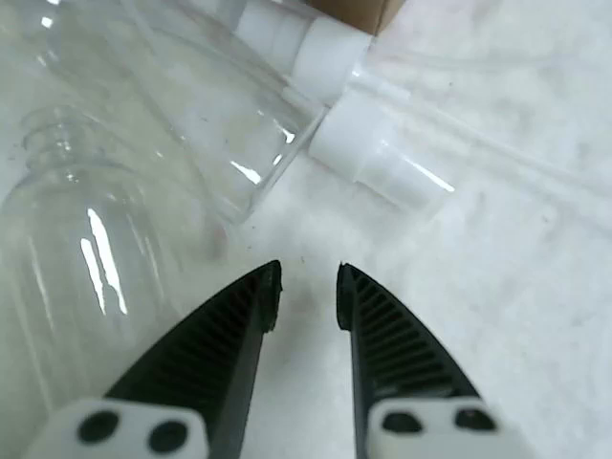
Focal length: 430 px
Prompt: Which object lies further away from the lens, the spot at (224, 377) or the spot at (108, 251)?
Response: the spot at (108, 251)

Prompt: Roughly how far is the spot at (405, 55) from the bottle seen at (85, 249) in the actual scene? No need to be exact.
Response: 13 centimeters

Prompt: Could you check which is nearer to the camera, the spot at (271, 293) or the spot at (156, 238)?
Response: the spot at (271, 293)

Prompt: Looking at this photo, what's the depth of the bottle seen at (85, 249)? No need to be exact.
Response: 15 centimeters

